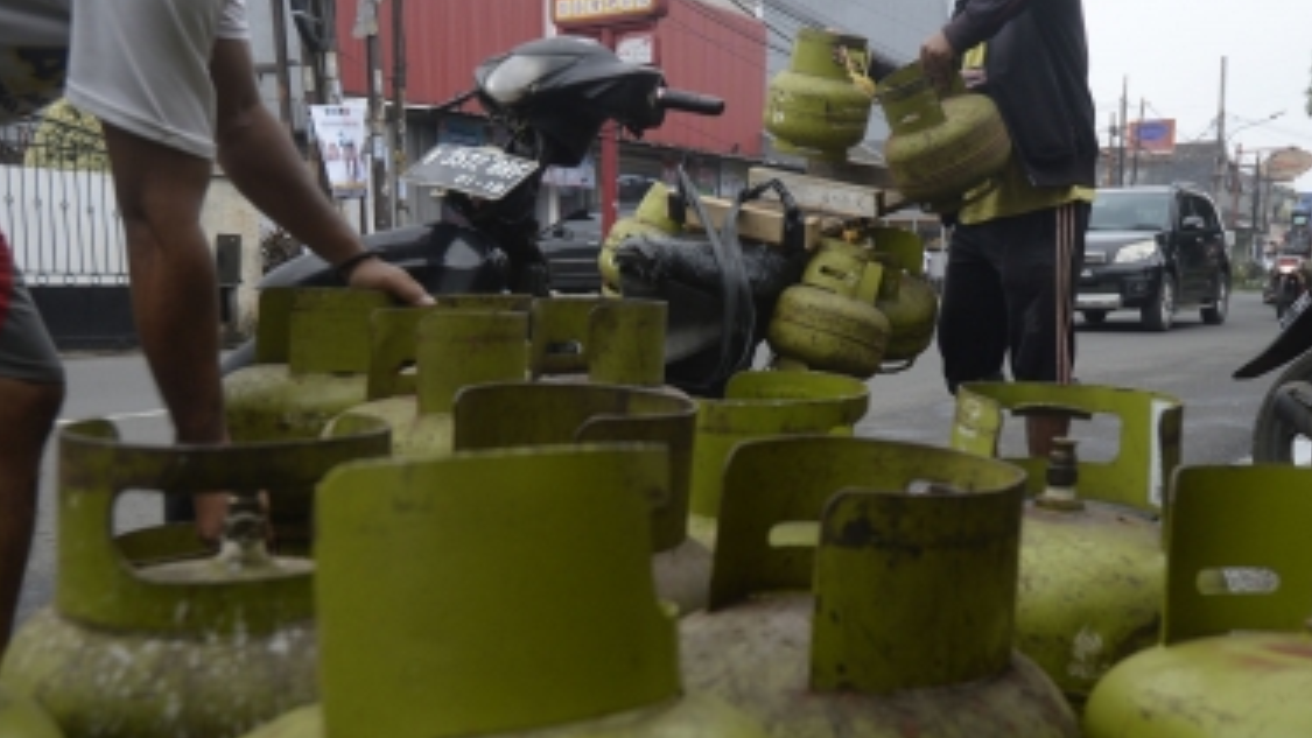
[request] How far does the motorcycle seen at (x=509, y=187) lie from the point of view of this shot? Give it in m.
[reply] 3.11 m
